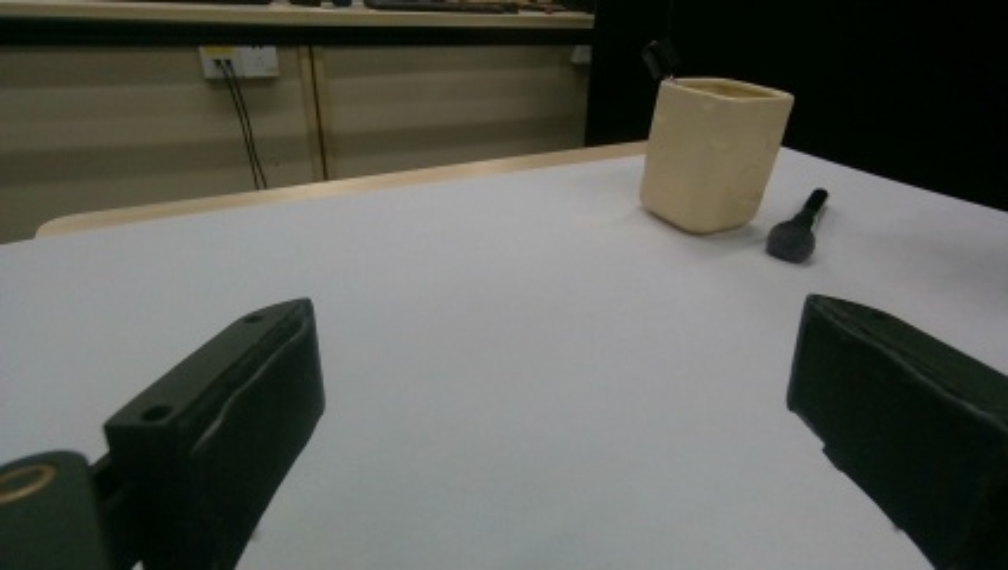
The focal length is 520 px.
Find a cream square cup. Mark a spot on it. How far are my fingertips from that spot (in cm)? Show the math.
Where the fingertips would meet: pixel (548, 319), depth ~ 11.4 cm
Cream square cup: pixel (716, 150), depth ~ 37.9 cm
Forward = object depth - fingertip depth = 37.9 - 11.4 = 26.5 cm
Right of the fingertips ~ 14.7 cm
Down from the fingertips ~ -10.7 cm
Distance = sqrt(forward**2 + right**2 + down**2) = sqrt(26.5**2 + 14.7**2 + (-10.7)**2) = 32.1 cm
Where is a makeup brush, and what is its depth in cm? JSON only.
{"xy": [795, 226], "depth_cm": 38.8}
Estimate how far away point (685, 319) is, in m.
0.31
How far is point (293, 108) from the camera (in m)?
1.37
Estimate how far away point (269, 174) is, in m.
1.42
